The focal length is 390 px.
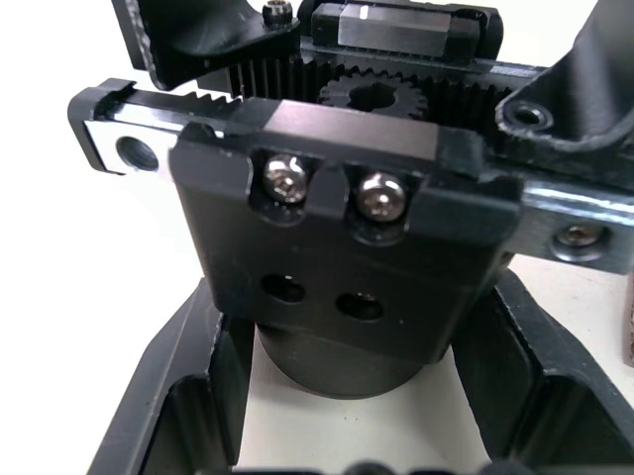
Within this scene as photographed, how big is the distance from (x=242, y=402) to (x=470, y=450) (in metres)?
0.047

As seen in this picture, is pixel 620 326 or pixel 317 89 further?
pixel 620 326

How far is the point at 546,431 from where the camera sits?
0.060 metres

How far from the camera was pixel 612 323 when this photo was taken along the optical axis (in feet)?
0.312

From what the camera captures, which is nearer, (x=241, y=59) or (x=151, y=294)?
(x=241, y=59)

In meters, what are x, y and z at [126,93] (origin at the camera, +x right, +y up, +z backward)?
(-0.030, 0.023, -0.062)

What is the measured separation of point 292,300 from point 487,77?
49mm

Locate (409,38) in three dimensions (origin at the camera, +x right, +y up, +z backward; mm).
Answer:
(16, 34, -67)

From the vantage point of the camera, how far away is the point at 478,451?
7.9 cm

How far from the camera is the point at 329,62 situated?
0.068 m

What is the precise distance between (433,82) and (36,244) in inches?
4.45

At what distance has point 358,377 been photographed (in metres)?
0.078

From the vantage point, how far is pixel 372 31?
0.223ft

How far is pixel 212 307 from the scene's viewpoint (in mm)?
69

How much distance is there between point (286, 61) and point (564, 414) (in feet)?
0.236

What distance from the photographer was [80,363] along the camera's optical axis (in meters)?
0.089

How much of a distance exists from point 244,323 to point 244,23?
0.173 ft

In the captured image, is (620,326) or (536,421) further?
(620,326)

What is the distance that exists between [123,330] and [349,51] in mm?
80

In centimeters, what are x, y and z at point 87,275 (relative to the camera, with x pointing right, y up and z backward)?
(-6.1, -1.1, -10.4)

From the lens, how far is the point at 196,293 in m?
0.073
